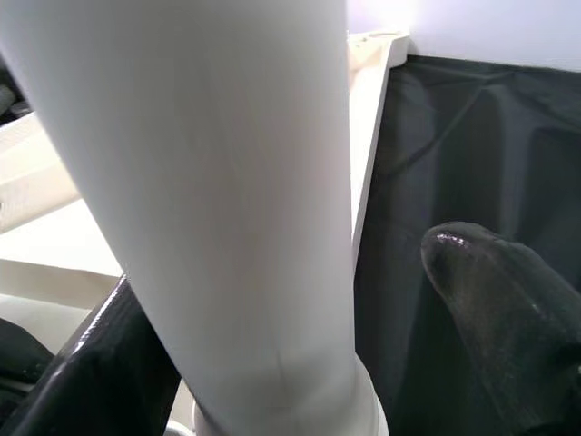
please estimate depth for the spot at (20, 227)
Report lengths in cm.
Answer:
27.9 centimeters
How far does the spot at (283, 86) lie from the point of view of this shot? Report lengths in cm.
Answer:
3.8 centimeters
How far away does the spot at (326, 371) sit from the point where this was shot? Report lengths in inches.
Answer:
2.5 inches
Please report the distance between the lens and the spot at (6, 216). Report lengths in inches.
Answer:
11.0 inches
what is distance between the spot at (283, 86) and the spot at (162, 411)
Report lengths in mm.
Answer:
64 millimeters
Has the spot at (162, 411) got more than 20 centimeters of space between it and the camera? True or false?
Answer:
false
